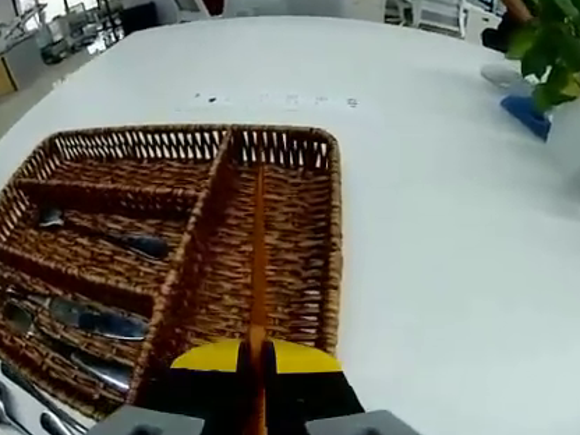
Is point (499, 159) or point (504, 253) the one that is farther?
point (499, 159)

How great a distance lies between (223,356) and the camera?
9.3 cm

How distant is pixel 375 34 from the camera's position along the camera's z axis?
26.56 inches

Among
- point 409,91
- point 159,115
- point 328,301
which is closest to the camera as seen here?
point 328,301

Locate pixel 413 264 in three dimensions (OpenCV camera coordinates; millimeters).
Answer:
(105, 39, 233)

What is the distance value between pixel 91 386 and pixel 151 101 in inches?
16.91

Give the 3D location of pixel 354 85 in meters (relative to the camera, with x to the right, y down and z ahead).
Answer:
(0.114, -0.219, 0.454)

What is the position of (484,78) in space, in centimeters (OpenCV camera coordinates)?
(49.0, -32.7, 54.7)

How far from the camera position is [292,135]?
26.4 cm

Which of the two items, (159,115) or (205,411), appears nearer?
(205,411)

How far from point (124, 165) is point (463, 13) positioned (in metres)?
2.82

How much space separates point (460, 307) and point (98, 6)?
5.60 metres

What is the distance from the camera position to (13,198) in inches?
8.88

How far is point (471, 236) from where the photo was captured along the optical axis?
0.822ft

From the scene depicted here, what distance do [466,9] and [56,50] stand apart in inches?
228.47

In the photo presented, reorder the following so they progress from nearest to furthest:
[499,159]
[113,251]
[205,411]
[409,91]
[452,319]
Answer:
[205,411] → [452,319] → [113,251] → [499,159] → [409,91]

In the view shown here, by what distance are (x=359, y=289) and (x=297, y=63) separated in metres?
0.46

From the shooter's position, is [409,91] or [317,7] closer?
[409,91]

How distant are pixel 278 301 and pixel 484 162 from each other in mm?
326

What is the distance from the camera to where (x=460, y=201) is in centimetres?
28.1

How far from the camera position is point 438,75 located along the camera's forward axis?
0.52 metres

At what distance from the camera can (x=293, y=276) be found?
0.708 ft

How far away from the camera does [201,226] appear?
20.3cm
